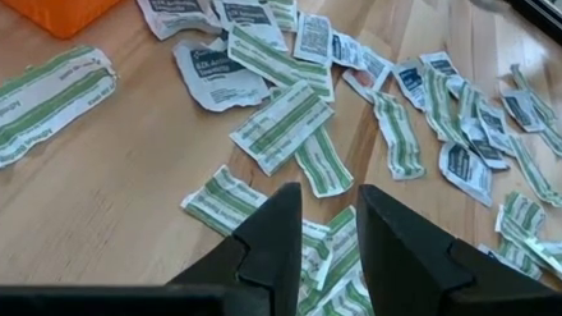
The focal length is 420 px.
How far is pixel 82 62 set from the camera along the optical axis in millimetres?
231

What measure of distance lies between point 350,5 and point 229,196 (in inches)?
10.58

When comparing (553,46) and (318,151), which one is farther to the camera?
(553,46)

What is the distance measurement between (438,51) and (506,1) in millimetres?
333

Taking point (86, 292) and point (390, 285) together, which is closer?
point (86, 292)

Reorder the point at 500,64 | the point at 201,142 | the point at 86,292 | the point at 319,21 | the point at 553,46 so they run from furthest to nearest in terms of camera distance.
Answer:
1. the point at 553,46
2. the point at 500,64
3. the point at 319,21
4. the point at 201,142
5. the point at 86,292

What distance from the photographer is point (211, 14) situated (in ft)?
0.989

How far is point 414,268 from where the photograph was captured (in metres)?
0.067

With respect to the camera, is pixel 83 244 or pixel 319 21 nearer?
pixel 83 244

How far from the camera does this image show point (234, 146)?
252 millimetres

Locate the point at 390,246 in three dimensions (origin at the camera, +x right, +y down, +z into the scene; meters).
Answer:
(0.021, 0.016, 0.078)

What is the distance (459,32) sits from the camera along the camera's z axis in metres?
0.505

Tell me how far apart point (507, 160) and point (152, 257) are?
0.341m

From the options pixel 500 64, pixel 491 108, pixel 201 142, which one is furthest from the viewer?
pixel 500 64

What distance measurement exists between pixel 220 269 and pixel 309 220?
0.186m

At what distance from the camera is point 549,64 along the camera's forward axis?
60.2 cm

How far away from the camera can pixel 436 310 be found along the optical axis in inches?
2.38

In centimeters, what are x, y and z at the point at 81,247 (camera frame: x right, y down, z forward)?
(-8.8, 3.9, 18.5)

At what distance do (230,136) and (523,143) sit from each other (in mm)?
328

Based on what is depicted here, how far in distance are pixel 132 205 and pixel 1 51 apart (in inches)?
4.20

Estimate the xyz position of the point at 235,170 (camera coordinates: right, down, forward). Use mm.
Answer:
(-26, 7, 243)

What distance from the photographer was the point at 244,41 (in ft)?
0.975

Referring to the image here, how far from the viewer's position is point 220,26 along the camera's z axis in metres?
0.297
